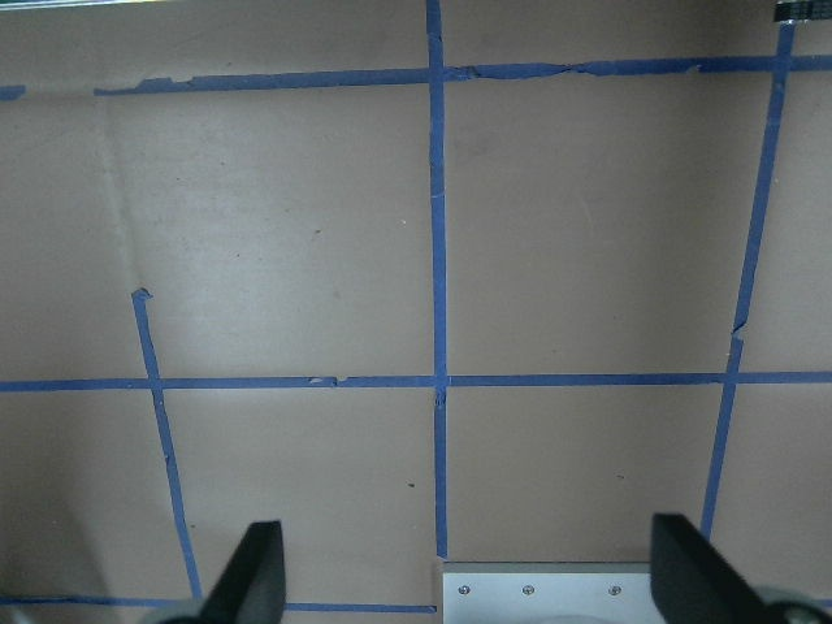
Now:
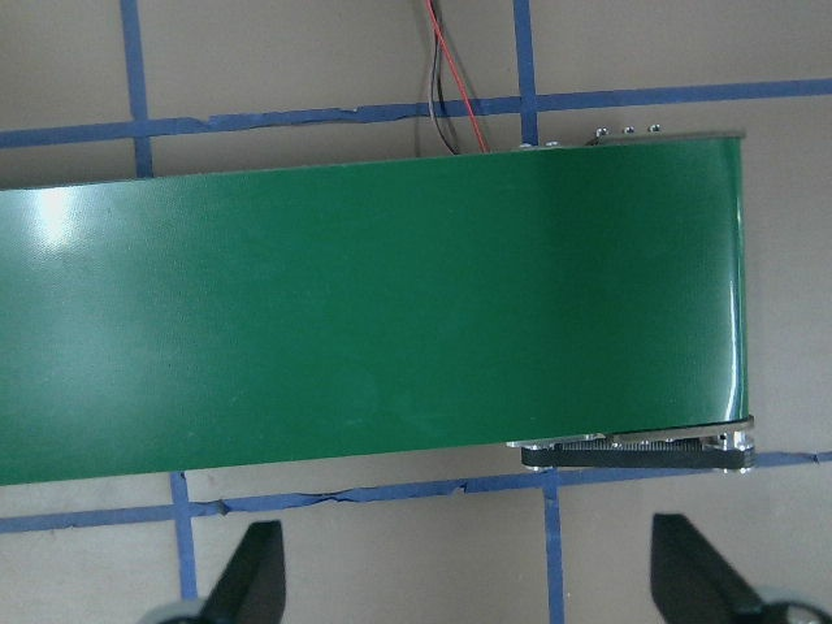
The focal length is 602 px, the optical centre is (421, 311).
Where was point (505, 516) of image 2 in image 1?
[732, 99]
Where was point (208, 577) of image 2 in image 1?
[454, 141]
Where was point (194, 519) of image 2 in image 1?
[446, 83]
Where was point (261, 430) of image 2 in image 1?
out of view
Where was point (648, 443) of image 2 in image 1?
out of view
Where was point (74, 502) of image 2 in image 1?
[341, 61]
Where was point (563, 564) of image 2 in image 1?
[777, 151]
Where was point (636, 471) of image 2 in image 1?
out of view
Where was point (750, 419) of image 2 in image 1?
out of view
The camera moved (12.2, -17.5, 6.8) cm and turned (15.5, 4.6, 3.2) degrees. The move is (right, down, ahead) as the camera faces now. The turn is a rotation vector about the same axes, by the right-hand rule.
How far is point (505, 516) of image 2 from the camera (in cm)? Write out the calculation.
In image 1: (732, 99)
Lens distortion: small
Corrected for the turn = (732, 99) rotated by (-15.5, -4.6, -3.2) degrees = (651, 260)
Shift in y = 260 − 516 = -256 px
Pixels from centre = 260 − 311 = -51 px
Depth = (focal length × move down − pixels from centre × move ahead) / shift = (602 × (-17.5) − (-51) × 6.8) / (-256) = (-10535 − (-346.8)) / (-256) = -10188.2 / (-256) = 39.8 cm
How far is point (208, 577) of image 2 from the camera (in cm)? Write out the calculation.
In image 1: (454, 141)
Lens distortion: small
Corrected for the turn = (454, 141) rotated by (-15.5, -4.6, -3.2) degrees = (400, 308)
Shift in y = 308 − 577 = -269 px
Pixels from centre = 308 − 311 = -3 px
Depth = (focal length × move down − pixels from centre × move ahead) / shift = (602 × (-17.5) − (-3) × 6.8) / (-269) = (-10535 − (-20.4)) / (-269) = -10514.6 / (-269) = 39.1 cm
